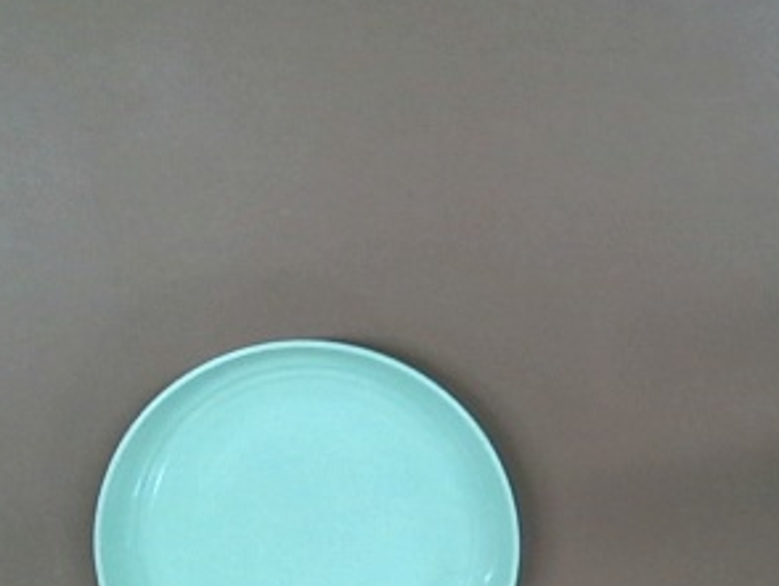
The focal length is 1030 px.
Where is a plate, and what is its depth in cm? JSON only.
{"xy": [311, 526], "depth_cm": 49.6}
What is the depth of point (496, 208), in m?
0.47
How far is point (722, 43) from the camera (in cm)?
46.4
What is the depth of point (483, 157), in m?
0.47
